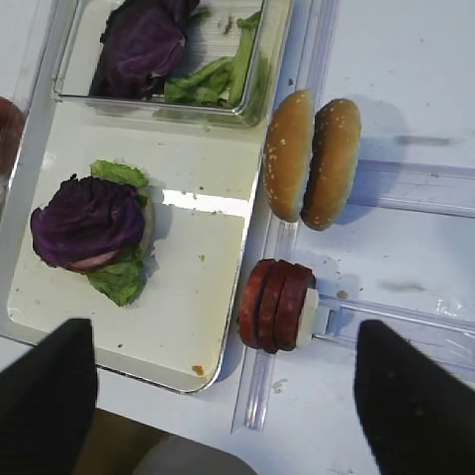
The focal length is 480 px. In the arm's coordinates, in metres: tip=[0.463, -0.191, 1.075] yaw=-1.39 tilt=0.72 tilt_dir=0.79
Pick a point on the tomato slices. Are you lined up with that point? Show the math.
Tomato slices: pixel (277, 306)
Spot straight below the gripper: (384, 331)
Error right in the image ≈ -0.059 m
Error up in the image ≈ 0.017 m
Image right, in the arm's axes = (cos(yaw), sin(yaw)) = (cos(-1.39), sin(-1.39)) = (0.180, -0.984)
Image up, in the arm's axes = (-sin(yaw), cos(yaw)) = (0.984, 0.180)
Move = error right × image right + error up × image up = -0.059 × (0.180, -0.984) + 0.017 × (0.984, 0.180) = (0.006, 0.061) m
Goal = tip + move = (0.463, -0.191) + (0.006, 0.061) = (0.469, -0.130) m
Length of the move = √(0.006² + 0.061²) = 0.061 m
Lined up (within 0.02 m)? 0.061 ≥ 0.02, so no
